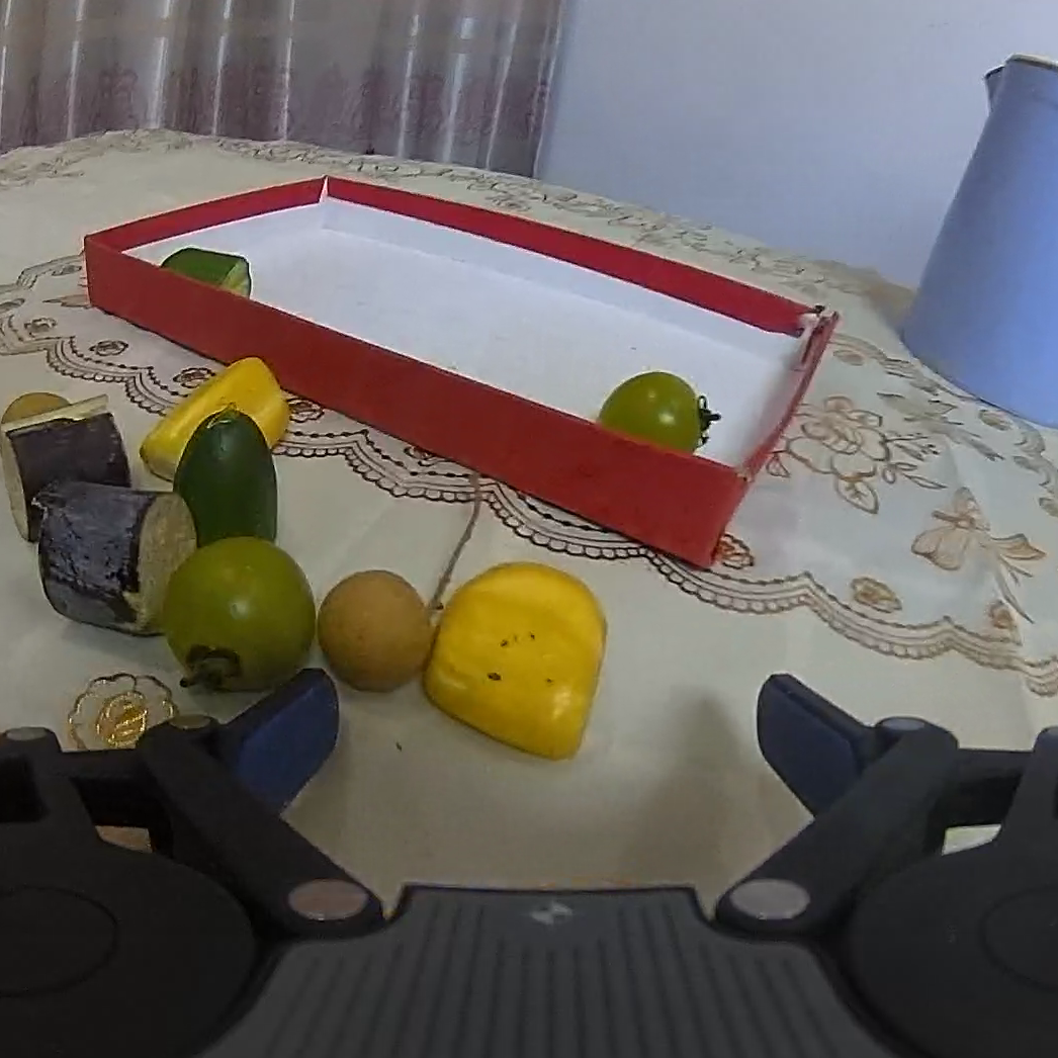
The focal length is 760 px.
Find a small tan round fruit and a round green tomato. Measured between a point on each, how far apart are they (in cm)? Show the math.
Small tan round fruit: at (374, 632), depth ≈ 15.7 cm
Round green tomato: at (653, 410), depth ≈ 24.6 cm
Difference in the image plane ≈ 9.2 cm
Depth difference = 24.6 − 15.7 = 8.9 cm
Distance = √(difference in the image plane² + depth difference²) = √(9.2² + 8.9²) = 12.8 cm
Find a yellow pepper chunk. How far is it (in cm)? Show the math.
Pixel: (516, 656)
Opposite edges: (436, 631), (600, 677)
Size in pixels = √((600 − 436)² + (677 − 631)²) = 170 px
Physical size ≈ 3.8 cm
Depth = focal length × physical size ÷ size in pixels = 760 × 3.8 ÷ 170 = 17.0 cm
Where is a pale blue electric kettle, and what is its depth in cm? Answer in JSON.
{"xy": [1048, 254], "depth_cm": 37.3}
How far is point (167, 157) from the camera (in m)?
0.596
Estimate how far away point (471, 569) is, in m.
0.213
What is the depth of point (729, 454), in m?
0.285
